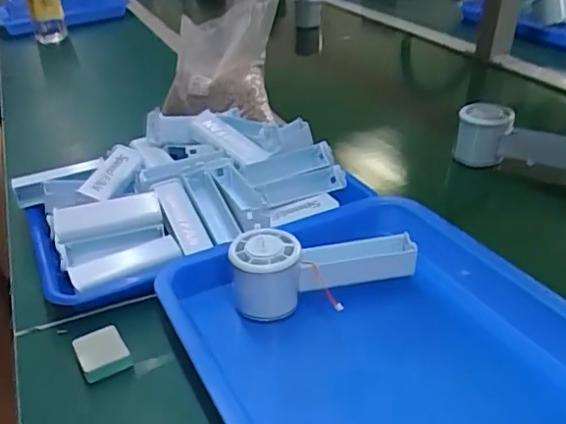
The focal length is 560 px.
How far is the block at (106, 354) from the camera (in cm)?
44.4
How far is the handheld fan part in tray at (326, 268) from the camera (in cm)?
46.4
